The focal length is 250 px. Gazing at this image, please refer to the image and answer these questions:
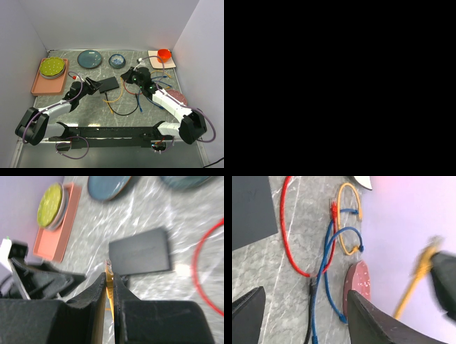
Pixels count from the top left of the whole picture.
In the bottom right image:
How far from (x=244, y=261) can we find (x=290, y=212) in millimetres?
129

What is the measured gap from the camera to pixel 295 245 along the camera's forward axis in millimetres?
397

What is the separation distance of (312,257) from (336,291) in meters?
0.142

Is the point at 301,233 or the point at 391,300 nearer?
the point at 301,233

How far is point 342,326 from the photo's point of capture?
24.00 inches

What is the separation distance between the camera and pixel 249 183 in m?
0.256

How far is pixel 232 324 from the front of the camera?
8.8 cm

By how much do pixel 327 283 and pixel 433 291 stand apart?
0.867 feet

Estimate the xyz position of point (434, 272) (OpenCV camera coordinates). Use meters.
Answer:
(0.087, 0.012, 0.249)

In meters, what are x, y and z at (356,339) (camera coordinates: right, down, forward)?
(0.006, 0.037, 0.116)

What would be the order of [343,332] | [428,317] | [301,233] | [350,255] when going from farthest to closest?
1. [428,317]
2. [350,255]
3. [343,332]
4. [301,233]

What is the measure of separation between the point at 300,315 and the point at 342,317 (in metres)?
0.195

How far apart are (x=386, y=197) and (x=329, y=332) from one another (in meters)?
0.462

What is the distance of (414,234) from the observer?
29.85 inches

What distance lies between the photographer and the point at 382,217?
789 millimetres

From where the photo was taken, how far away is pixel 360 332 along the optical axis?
0.107 metres

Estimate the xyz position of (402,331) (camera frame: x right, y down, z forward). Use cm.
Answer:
(2.0, 2.5, 8.8)

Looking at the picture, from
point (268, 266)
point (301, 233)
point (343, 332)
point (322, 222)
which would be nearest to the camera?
point (268, 266)

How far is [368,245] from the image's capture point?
31.63 inches

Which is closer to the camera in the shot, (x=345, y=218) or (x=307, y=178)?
(x=307, y=178)

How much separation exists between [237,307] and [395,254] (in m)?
0.702

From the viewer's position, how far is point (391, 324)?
3.68 inches

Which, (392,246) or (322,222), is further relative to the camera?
(392,246)
